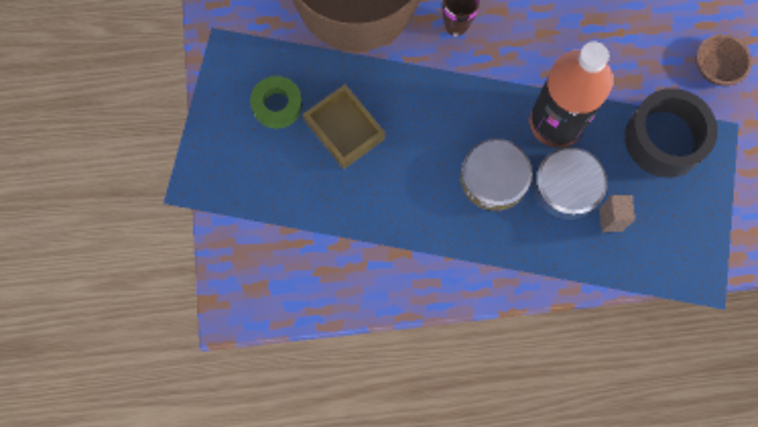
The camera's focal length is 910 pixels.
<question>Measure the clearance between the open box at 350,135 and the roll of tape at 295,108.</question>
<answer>8mm.</answer>
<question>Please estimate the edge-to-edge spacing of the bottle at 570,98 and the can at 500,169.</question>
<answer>35mm.</answer>
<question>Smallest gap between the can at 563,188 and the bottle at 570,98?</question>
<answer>9mm.</answer>
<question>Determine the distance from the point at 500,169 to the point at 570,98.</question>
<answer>139mm.</answer>
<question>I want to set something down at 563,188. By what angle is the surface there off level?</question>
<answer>0°.</answer>
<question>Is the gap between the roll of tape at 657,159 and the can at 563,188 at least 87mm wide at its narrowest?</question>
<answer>No.</answer>
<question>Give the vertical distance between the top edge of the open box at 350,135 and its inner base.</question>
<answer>18mm.</answer>
